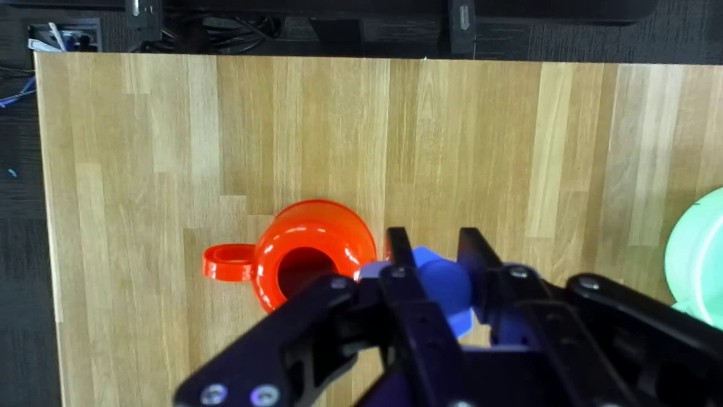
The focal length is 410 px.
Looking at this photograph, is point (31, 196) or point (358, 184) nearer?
point (358, 184)

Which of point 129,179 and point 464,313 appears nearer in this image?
point 464,313

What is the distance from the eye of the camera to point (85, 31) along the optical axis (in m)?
1.137

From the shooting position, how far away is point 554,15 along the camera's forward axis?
14.31 inches

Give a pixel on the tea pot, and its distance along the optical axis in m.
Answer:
(325,223), 0.337 m

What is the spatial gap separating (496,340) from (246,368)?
0.078 m

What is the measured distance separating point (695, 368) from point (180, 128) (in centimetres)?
41.7

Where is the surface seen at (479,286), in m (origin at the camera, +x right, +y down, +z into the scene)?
(0.041, 0.028, 0.143)

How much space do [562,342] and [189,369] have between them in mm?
452

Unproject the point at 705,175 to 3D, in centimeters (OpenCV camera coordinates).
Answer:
(32.0, -2.8, 38.5)

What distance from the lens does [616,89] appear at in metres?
0.379

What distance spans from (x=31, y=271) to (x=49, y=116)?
1.183 metres

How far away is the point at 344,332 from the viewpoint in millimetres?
118

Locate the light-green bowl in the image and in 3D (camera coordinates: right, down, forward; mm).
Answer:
(692,255), at (276, 41, 345)

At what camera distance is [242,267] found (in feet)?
1.110

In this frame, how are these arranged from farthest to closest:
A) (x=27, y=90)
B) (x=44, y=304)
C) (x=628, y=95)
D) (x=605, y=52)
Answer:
1. (x=44, y=304)
2. (x=27, y=90)
3. (x=605, y=52)
4. (x=628, y=95)

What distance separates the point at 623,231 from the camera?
397 millimetres

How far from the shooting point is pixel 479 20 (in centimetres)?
37.3

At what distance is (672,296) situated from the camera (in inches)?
15.93
